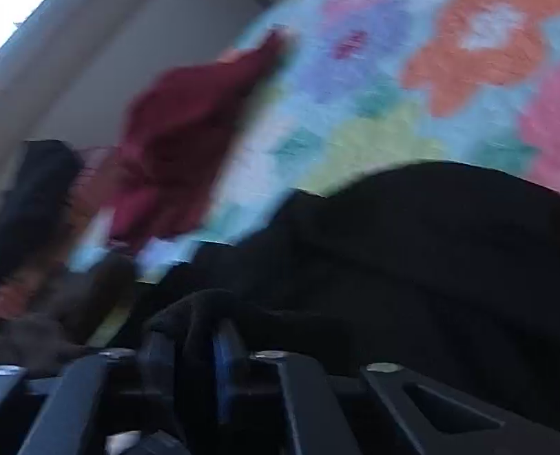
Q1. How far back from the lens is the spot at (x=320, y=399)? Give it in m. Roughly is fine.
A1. 0.08 metres

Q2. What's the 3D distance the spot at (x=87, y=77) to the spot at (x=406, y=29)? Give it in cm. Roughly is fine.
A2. 82 centimetres

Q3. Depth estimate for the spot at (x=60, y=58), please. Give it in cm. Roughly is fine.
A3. 103 centimetres

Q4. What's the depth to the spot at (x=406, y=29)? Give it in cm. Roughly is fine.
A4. 48 centimetres

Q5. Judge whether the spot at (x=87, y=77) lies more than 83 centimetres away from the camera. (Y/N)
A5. Y

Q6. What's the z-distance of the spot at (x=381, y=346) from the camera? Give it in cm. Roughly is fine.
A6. 27 centimetres

